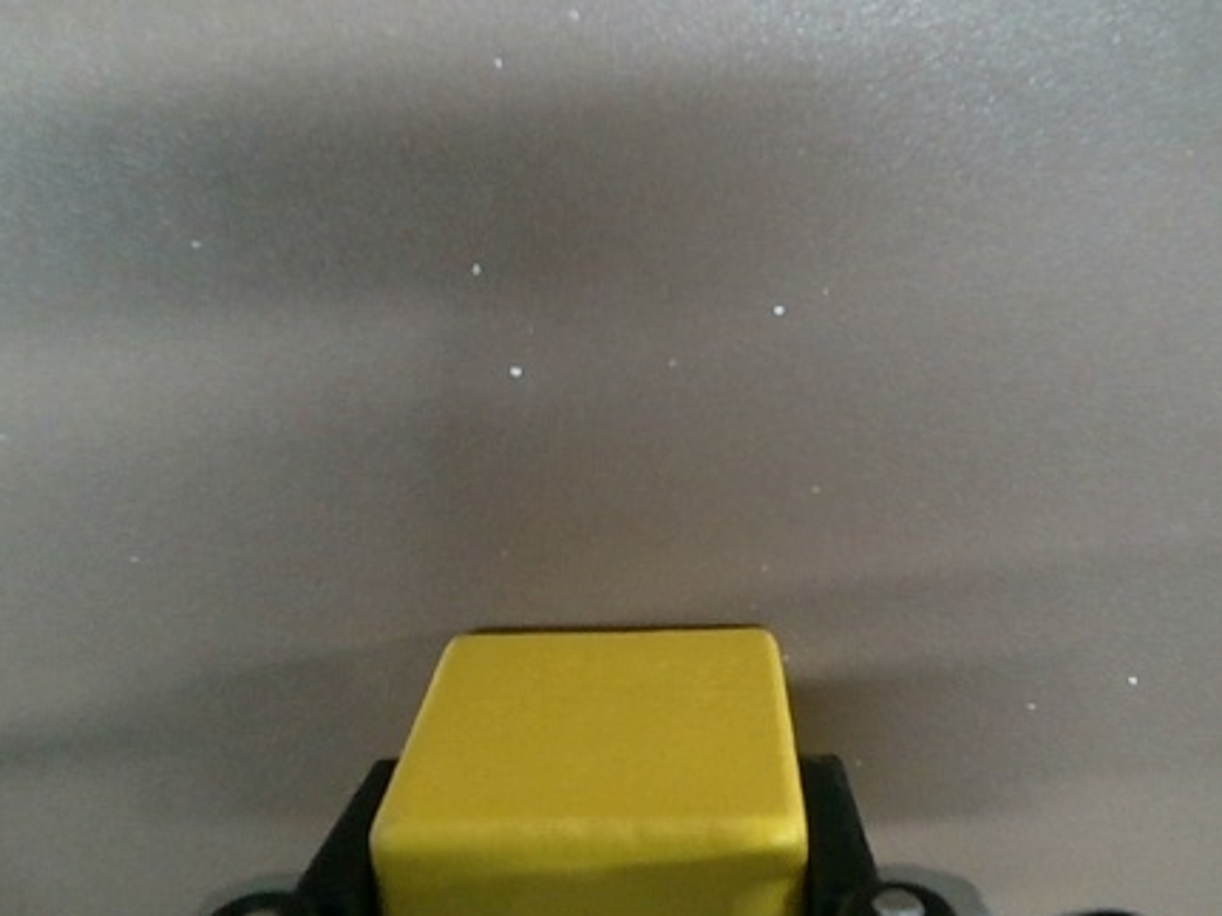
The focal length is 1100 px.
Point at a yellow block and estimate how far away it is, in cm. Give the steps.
Location: (588, 840)
Endpoints: (372, 859), (803, 859)
Span in the image = 803 - 372 = 431 px
Physical span ≈ 4.8 cm
Distance from the camera = focal length · physical span / span in the image = 1100 · 4.8 / 431 = 12.3 cm
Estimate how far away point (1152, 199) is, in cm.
15.0
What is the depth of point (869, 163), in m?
0.149
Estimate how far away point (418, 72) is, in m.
0.146
